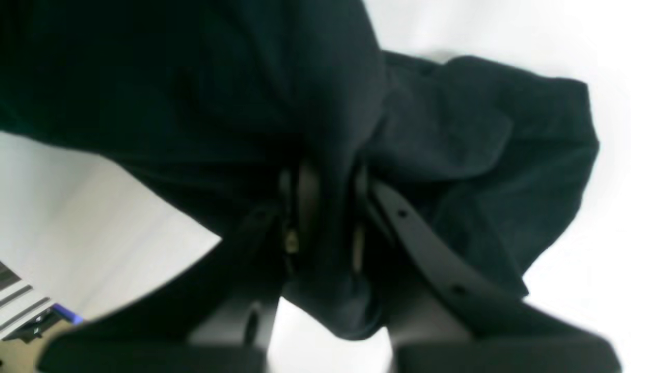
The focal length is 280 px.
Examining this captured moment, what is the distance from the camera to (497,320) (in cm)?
5.0

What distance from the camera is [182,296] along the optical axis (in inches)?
2.14

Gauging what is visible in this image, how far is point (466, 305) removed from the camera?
5.3 centimetres
